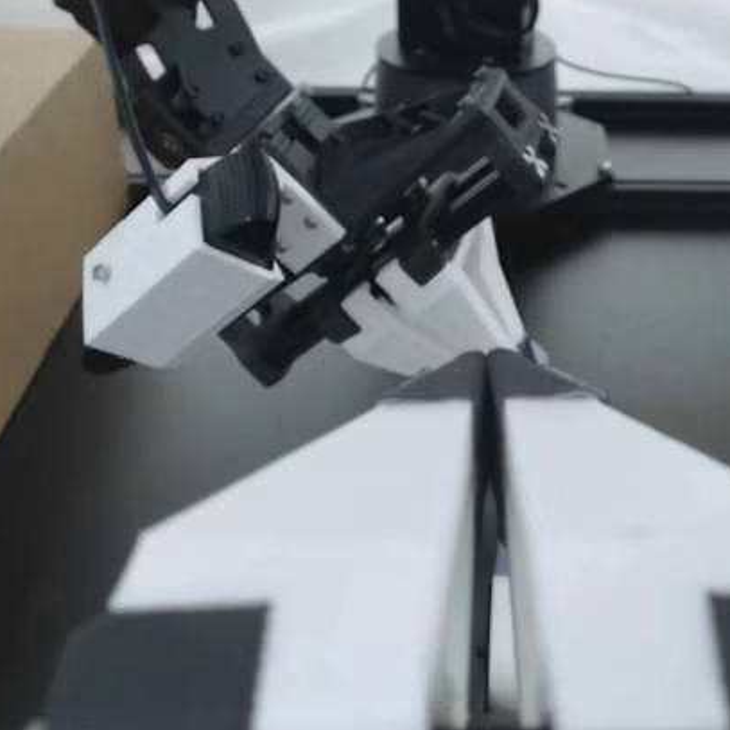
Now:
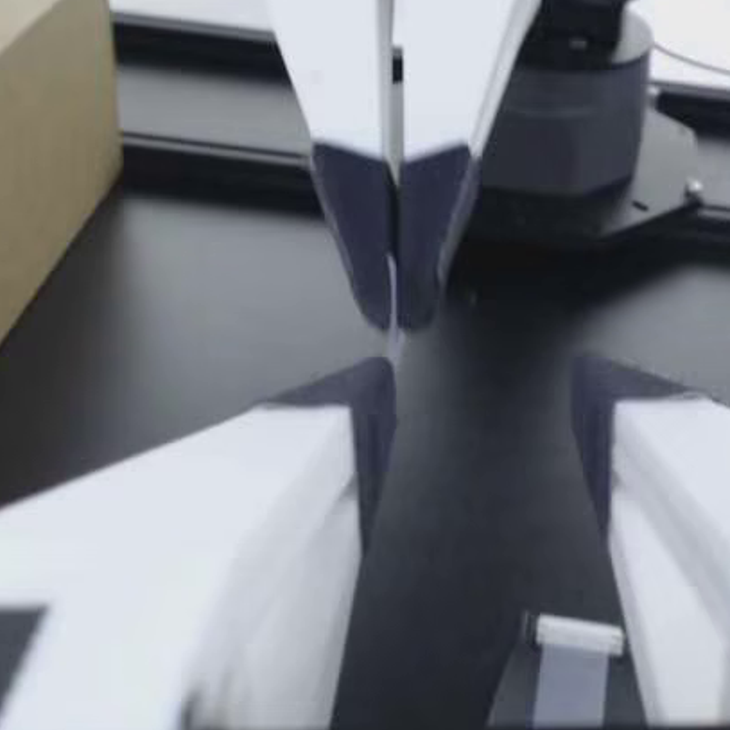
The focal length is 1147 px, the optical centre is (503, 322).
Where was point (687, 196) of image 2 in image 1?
[600, 174]
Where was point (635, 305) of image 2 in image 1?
[566, 263]
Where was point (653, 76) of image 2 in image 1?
[562, 87]
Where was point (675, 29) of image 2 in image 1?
[582, 49]
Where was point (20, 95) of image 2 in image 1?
[50, 140]
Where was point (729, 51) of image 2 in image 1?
[630, 61]
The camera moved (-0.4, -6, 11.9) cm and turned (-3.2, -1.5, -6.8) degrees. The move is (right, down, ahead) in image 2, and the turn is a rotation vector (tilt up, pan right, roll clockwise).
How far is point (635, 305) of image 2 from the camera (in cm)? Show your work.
In image 1: (566, 263)
Lens distortion: small
With the camera's turn undone = (566, 263) rotated by (3.2, 1.5, 6.8) degrees = (607, 208)
Shift in y = 208 - 305 = -97 px
Pixels from centre = 208 - 322 = -114 px
Depth = (focal length × move down - pixels from centre × move ahead) / shift = (1147 × (-6) - (-114) × 11.9) / (-97) = (-6882 - (-1356.6)) / (-97) = -5525.4 / (-97) = 57.0 cm
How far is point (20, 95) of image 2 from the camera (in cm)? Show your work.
In image 1: (50, 140)
Lens distortion: small
With the camera's turn undone = (50, 140) rotated by (3.2, 1.5, 6.8) degrees = (108, 25)
Shift in x = 108 - 20 = 88 px
Pixels from centre = 108 - 503 = -395 px
Depth = (focal length × move right - pixels from centre × move ahead) / shift = (1147 × (-0.4) - (-395) × 11.9) / 88 = (-458.8 - (-4700.5)) / 88 = 4241.7 / 88 = 48.2 cm
